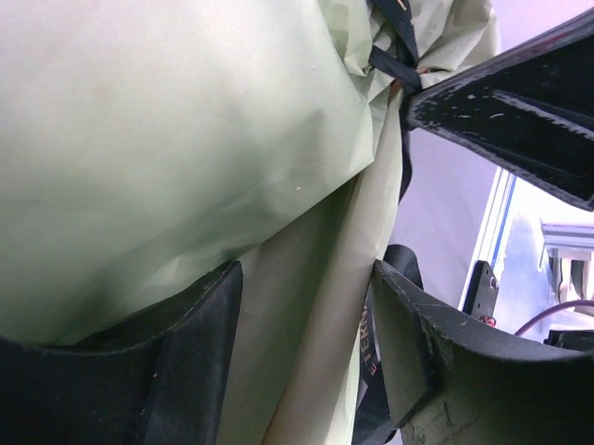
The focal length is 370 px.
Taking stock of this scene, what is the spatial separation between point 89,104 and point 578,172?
0.537 ft

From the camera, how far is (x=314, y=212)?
6.32 inches

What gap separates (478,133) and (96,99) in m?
0.140

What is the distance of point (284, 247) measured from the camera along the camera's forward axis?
0.158 meters

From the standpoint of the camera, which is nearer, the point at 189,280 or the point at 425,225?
the point at 189,280

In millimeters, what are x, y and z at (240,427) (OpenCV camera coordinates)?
(-22, 80, 143)

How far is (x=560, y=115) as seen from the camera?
13.2cm

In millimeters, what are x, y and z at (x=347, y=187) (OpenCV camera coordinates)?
(21, -15, 157)

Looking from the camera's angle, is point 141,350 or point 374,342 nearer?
point 141,350

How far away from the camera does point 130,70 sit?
9.6 cm

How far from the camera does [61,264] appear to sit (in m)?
0.098

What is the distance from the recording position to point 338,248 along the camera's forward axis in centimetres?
14.1

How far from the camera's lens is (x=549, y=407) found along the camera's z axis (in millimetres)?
45

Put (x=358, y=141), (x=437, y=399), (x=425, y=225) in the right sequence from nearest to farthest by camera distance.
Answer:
(x=437, y=399) → (x=358, y=141) → (x=425, y=225)

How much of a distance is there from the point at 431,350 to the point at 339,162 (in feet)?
0.263

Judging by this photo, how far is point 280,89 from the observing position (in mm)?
121

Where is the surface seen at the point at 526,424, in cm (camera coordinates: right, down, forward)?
(3.1, 2.8, 4.9)

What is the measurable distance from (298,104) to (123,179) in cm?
6.2

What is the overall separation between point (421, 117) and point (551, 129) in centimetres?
5.0

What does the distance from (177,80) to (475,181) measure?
0.360 meters

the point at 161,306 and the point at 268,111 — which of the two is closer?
the point at 161,306

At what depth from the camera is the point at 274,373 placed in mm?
145

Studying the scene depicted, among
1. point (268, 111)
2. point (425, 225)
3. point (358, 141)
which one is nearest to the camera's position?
point (268, 111)
